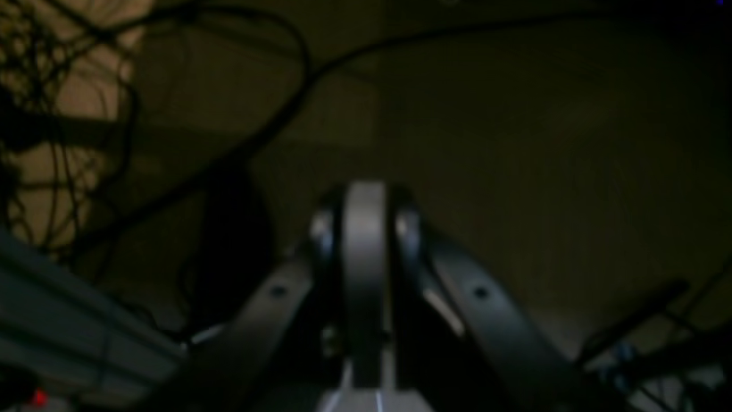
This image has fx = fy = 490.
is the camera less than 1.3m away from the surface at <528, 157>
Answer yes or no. yes
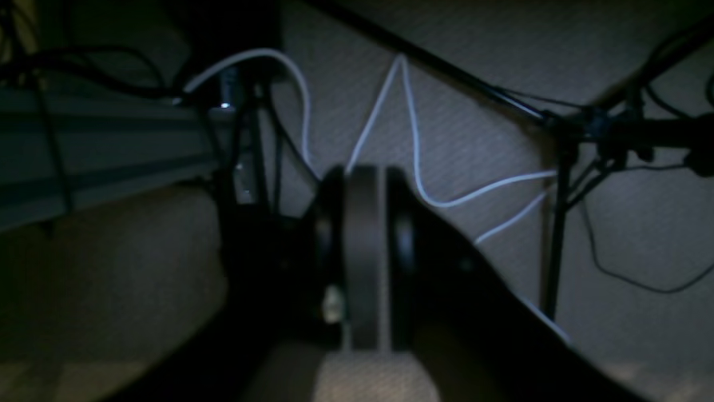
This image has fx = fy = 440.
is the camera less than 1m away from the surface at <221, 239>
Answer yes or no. yes
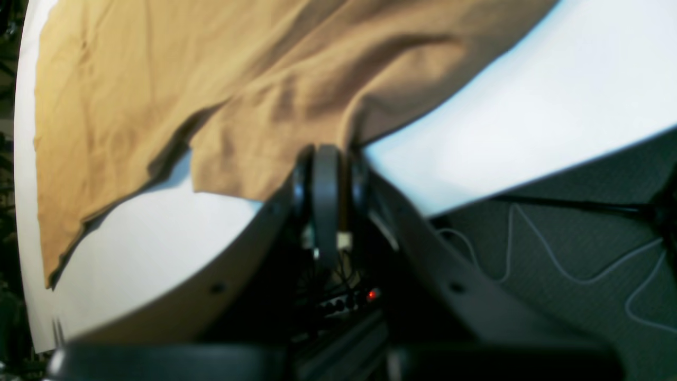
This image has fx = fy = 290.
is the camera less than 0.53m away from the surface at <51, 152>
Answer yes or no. yes
